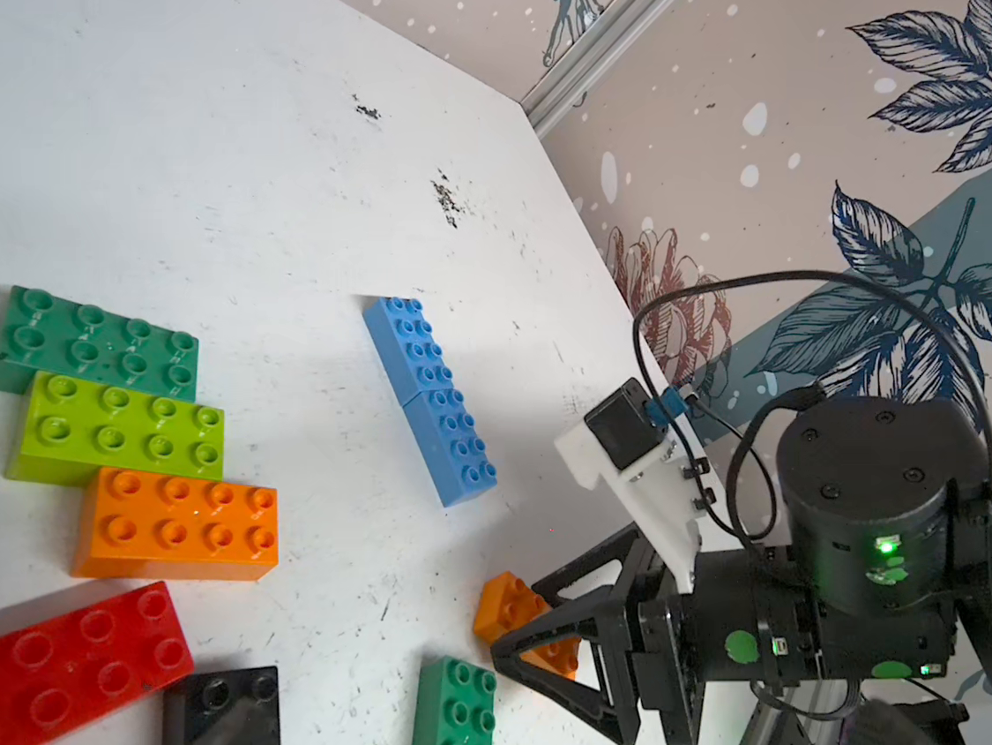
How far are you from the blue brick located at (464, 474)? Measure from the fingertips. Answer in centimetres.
About 25.9 cm straight-line.

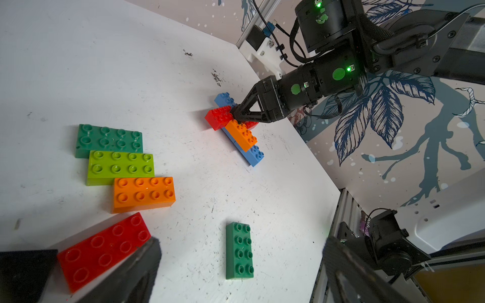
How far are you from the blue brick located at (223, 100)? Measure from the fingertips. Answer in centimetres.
About 31.2 cm straight-line.

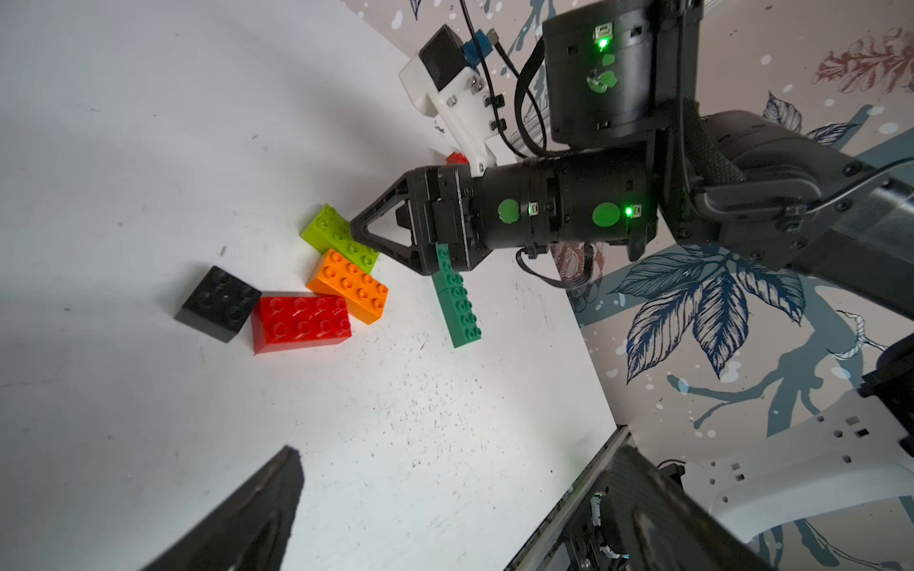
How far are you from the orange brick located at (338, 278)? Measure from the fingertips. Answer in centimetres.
About 20.2 cm straight-line.

